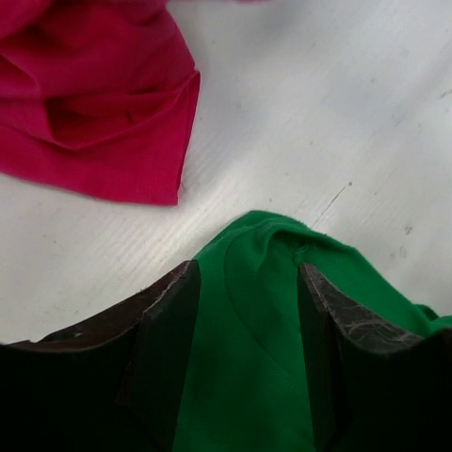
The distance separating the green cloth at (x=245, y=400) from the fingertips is 2.7 in.
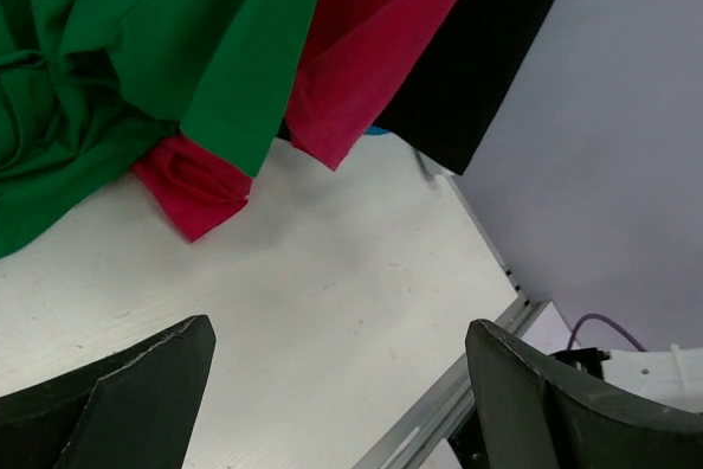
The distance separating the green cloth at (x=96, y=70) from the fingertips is 12.4 in.
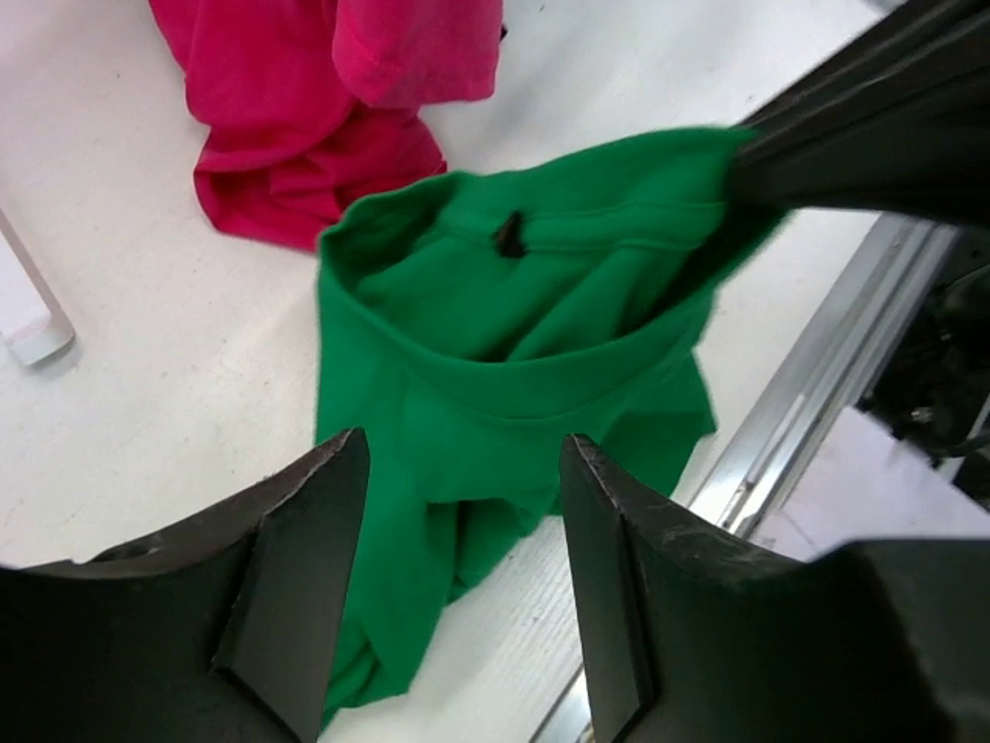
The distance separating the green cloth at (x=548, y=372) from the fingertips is 1.4 in.
